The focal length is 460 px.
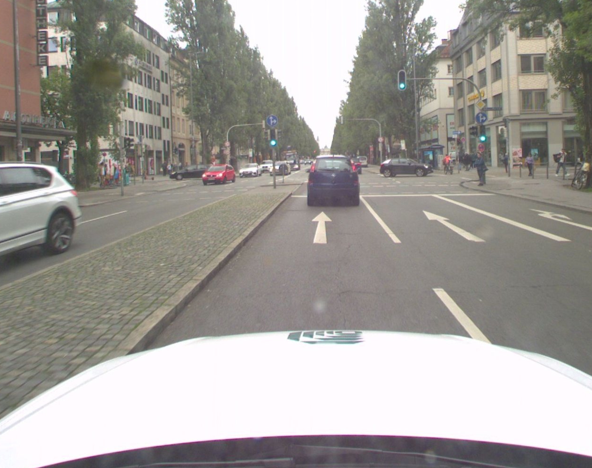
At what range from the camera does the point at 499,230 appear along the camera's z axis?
9323 millimetres

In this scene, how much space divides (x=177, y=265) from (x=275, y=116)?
1865 cm

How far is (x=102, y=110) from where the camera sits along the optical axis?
2849 centimetres

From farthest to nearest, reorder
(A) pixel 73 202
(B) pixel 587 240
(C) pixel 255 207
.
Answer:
(C) pixel 255 207, (A) pixel 73 202, (B) pixel 587 240

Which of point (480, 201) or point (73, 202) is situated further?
point (480, 201)

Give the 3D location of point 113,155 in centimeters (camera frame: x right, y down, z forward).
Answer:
(-1855, -801, 4703)

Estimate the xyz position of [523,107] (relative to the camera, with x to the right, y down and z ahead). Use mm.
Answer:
(21633, -11740, 41032)

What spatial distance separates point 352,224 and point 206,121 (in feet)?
171

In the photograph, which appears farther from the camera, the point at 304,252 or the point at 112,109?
the point at 112,109

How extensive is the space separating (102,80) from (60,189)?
889 inches

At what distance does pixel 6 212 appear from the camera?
23.2 ft

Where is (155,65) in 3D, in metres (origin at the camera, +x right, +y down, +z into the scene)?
(-19.39, -22.92, 61.37)

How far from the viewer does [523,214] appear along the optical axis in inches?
450

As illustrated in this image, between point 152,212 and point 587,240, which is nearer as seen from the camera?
point 587,240

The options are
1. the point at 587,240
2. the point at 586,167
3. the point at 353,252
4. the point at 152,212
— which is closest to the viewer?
the point at 353,252

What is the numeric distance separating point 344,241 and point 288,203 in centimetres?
653

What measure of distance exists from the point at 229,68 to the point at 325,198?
189 feet

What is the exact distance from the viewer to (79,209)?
911 cm

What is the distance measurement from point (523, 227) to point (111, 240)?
28.0ft

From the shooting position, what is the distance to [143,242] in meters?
8.28

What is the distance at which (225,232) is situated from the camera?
351 inches

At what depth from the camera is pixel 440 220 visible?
10.8 m

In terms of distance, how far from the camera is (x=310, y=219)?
11450 mm
